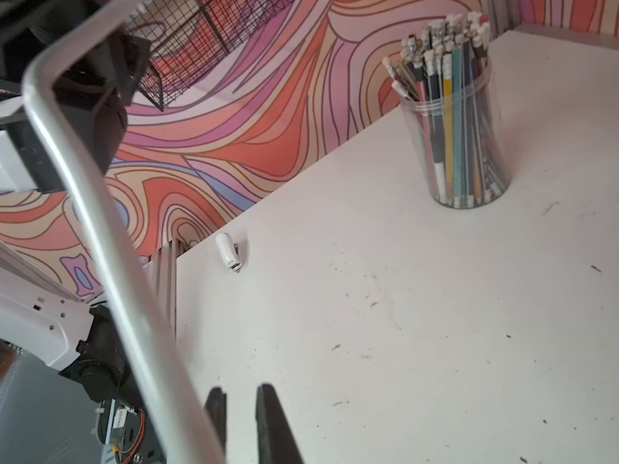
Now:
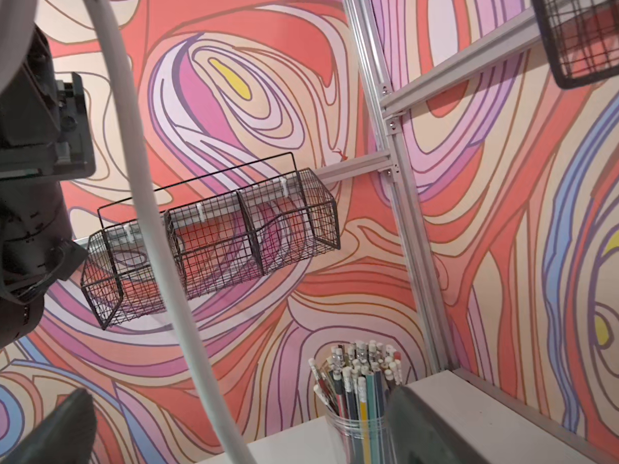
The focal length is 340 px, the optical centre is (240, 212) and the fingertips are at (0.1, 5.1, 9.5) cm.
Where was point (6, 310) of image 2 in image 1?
[110, 117]
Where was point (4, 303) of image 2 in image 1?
[110, 110]
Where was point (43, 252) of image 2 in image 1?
[113, 55]
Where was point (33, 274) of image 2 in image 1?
[110, 80]
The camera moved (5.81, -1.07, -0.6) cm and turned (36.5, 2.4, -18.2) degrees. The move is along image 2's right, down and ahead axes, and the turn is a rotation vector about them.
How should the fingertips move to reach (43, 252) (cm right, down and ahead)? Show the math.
In image 1: (113, 55)
Lens distortion: small
Without the rotation = (113, 55) rotated by (-36.5, -2.4, 18.2) degrees = (128, 247)
Disparity in x = 128 - 43 = 85 px
Pixels from centre = 128 - 240 = -112 px
Depth = (focal length * move right - pixels from centre * move ahead) / disparity = (340 * 5.81 - (-112) * (-0.6)) / 85 = (1975.4 - 67.2) / 85 = 1908.2 / 85 = 22.4 cm
Right of the camera ~ -12.9 cm
Down from the camera ~ 2.5 cm
From the fingertips = (right, down, depth) - fingertips = (-12.9, 2.5, 22.4) - (0.1, 5.1, 9.5) = (-13.0, -2.6, 12.9) cm
Would the fingertips close on that exact spot? no
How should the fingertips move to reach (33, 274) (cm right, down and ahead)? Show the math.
In image 1: (110, 80)
Lens distortion: small
Without the rotation = (110, 80) rotated by (-36.5, -2.4, 18.2) degrees = (114, 266)
Disparity in x = 114 - 33 = 81 px
Pixels from centre = 114 - 240 = -126 px
Depth = (focal length * move right - pixels from centre * move ahead) / disparity = (340 * 5.81 - (-126) * (-0.6)) / 81 = (1975.4 - 75.6) / 81 = 1899.8 / 81 = 23.5 cm
Right of the camera ~ -14.2 cm
Down from the camera ~ 4.0 cm
From the fingertips = (right, down, depth) - fingertips = (-14.2, 4.0, 23.5) - (0.1, 5.1, 9.5) = (-14.3, -1.1, 14.0) cm
Would the fingertips close on that exact spot? no
